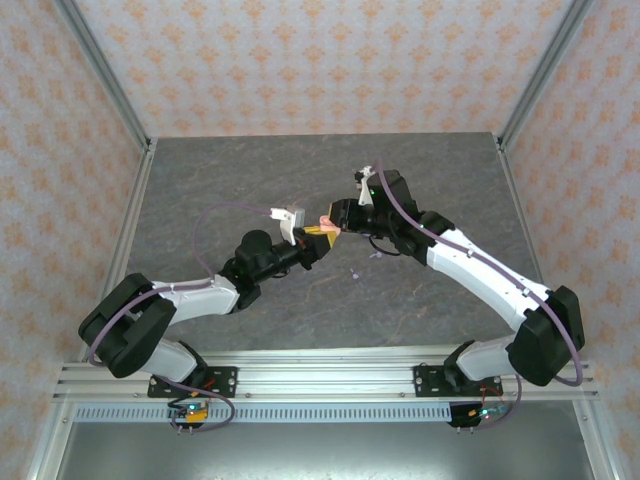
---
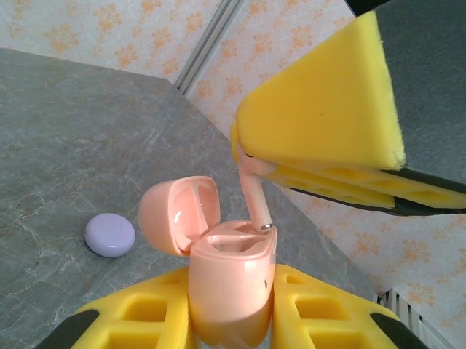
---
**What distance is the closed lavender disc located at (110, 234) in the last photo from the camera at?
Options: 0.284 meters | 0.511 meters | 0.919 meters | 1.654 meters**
0.284 meters

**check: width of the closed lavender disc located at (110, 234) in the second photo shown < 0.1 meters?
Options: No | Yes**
Yes

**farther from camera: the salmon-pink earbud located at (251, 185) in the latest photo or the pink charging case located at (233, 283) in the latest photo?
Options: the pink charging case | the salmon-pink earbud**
the salmon-pink earbud

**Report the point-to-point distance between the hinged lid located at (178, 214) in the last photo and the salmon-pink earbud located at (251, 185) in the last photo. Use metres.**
0.025 meters.

